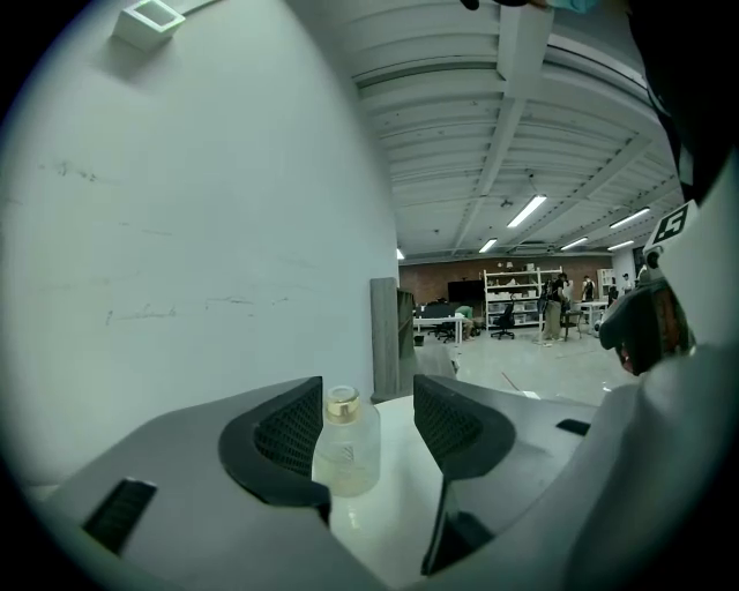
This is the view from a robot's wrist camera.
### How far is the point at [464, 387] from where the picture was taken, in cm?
6.2 centimeters.

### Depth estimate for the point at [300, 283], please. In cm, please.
41.1 centimeters.

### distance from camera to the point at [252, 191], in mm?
271 millimeters.

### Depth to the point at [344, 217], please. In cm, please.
65.6 centimeters.

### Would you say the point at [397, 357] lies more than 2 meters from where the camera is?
No.

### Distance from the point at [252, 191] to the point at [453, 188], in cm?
310.6 centimeters.

